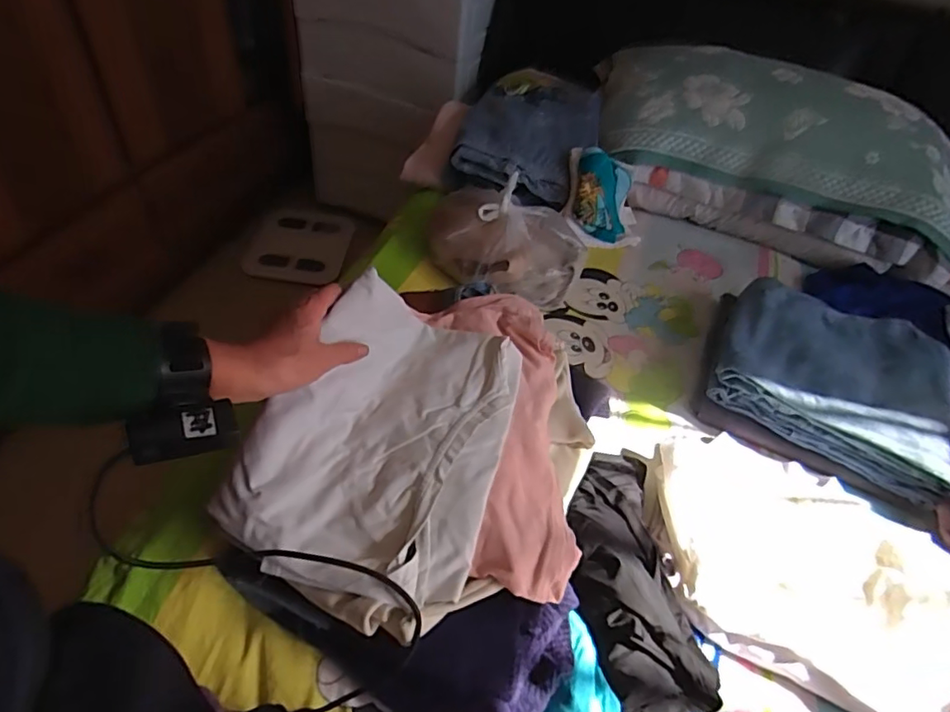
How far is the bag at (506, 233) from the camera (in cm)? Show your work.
Edge pixels: (442, 200), (575, 276)
True size ≈ 24.5 cm
Size in pixels = √((575 − 442)² + (276 − 200)²) = 153 px
Focal length ≈ 560 px
Depth = focal length × true size / size in pixels = 560 × 24.5 / 153 = 89.7 cm
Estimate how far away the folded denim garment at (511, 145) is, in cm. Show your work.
Edge pixels: (476, 101), (596, 144)
True size ≈ 24.3 cm
Size in pixels = √((596 − 476)² + (144 − 101)²) = 127 px
Depth = focal length × true size / size in pixels = 560 × 24.3 / 127 = 107.1 cm
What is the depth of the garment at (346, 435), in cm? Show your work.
Edge pixels: (508, 338), (343, 622)
True size ≈ 30.4 cm
Size in pixels = √((508 − 343)² + (622 − 338)²) = 328 px
Depth = focal length × true size / size in pixels = 560 × 30.4 / 328 = 51.9 cm
